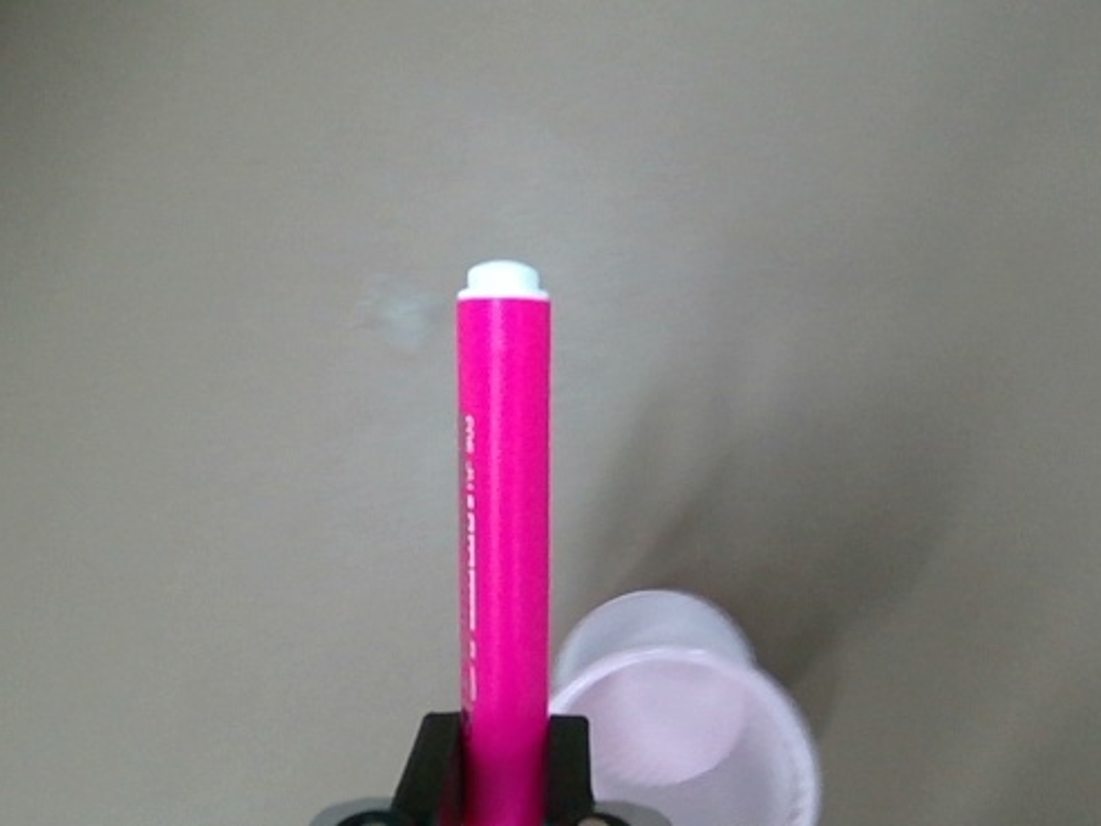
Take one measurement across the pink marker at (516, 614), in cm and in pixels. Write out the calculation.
Real span ≈ 1.4 cm
Edges: (462, 614), (547, 614)
Span in the image = 547 − 462 = 85 px
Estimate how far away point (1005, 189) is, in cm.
33.2
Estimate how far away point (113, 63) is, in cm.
35.1
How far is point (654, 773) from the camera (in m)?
0.32
